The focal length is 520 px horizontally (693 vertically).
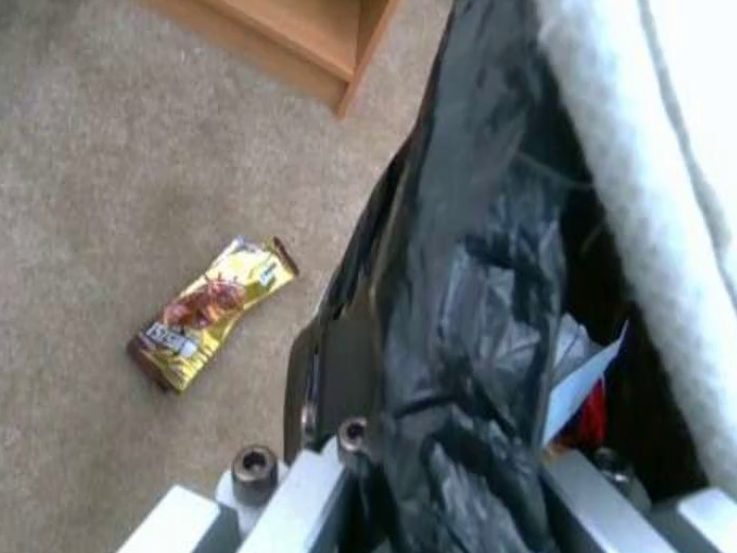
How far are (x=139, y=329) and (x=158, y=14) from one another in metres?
0.354

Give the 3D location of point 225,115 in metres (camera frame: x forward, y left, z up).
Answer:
(0.710, 0.196, 0.165)

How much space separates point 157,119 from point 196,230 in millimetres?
124

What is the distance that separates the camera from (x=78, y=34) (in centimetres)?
64.1

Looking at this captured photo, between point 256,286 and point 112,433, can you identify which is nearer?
point 112,433

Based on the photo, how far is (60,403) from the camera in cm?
49.1

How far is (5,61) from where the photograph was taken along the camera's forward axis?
1.915ft

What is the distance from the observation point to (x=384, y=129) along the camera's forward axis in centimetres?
85.7

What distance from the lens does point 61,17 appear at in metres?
0.637

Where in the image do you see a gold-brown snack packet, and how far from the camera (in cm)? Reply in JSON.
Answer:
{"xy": [211, 313], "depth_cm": 58.4}

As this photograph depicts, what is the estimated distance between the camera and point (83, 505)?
471 mm

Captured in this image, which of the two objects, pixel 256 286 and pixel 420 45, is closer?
pixel 256 286

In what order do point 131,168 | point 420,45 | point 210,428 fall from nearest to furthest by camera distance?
point 210,428
point 131,168
point 420,45

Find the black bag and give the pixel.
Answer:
[473,355]

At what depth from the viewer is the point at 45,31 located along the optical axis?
2.033 feet

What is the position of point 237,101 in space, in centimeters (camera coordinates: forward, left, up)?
(72.9, 18.4, 18.3)

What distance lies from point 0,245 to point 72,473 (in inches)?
7.68

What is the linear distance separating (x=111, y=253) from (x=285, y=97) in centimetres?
32.1

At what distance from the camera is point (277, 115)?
75.5 cm
